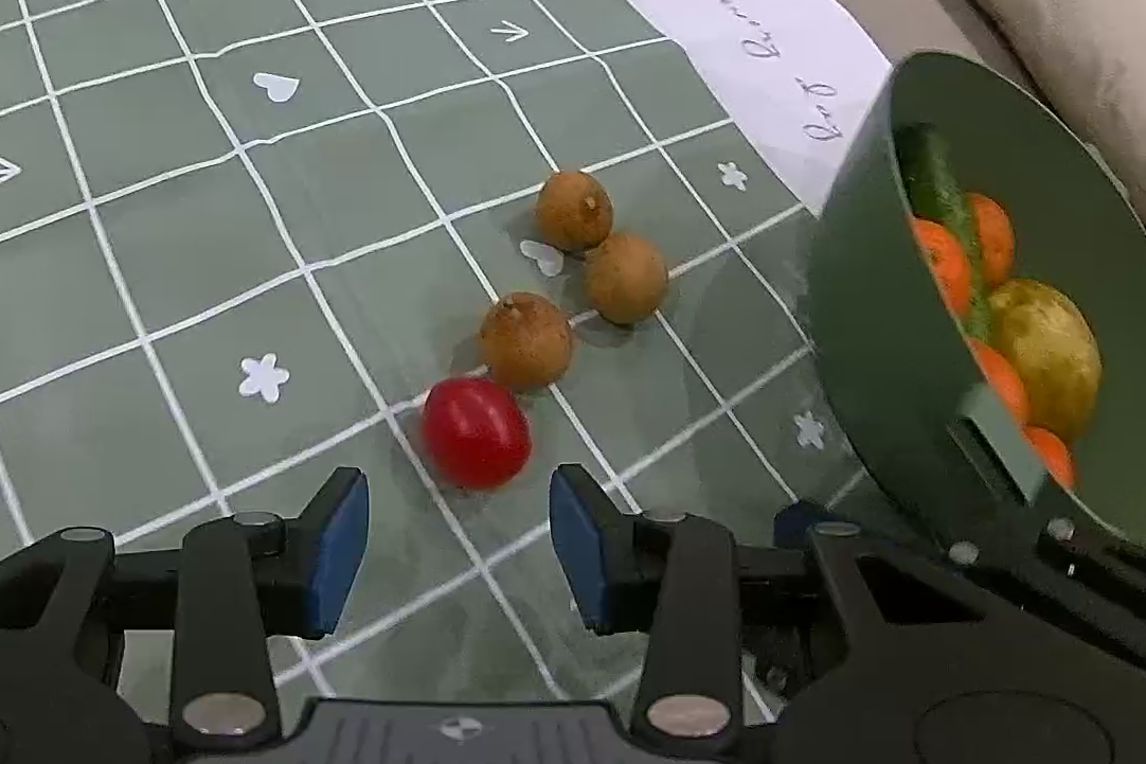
**Poking the red fruit near (475, 428) so it drifts away from the cucumber: left or right side, as the camera sees it?**
right

**After applying np.flipud to the image, which would appear lower, the cucumber or the red fruit near (475, 428)?**
the cucumber

**Sweeping your eyes right to left across the picture, which one do you see second, the cucumber or the red fruit near (475, 428)?**
the red fruit

**If you read the image row by row starting at the bottom edge, which of the cucumber or the red fruit near (475, 428) comes up first?**
the red fruit

